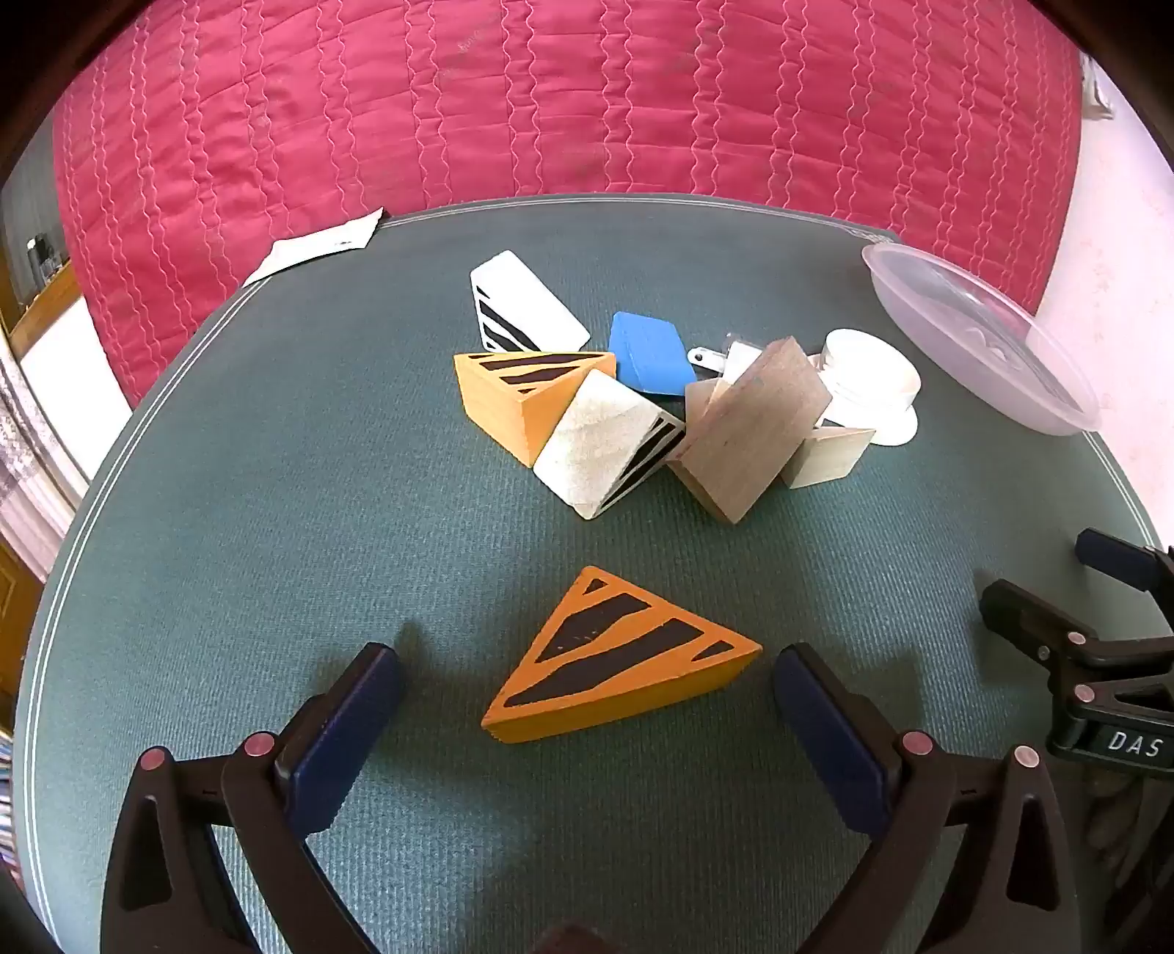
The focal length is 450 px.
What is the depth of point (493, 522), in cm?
14.1
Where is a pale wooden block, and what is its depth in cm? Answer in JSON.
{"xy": [609, 442], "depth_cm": 13.7}
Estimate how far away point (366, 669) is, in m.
0.09
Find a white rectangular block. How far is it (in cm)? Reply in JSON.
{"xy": [519, 312], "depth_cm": 18.1}
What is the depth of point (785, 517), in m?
0.14
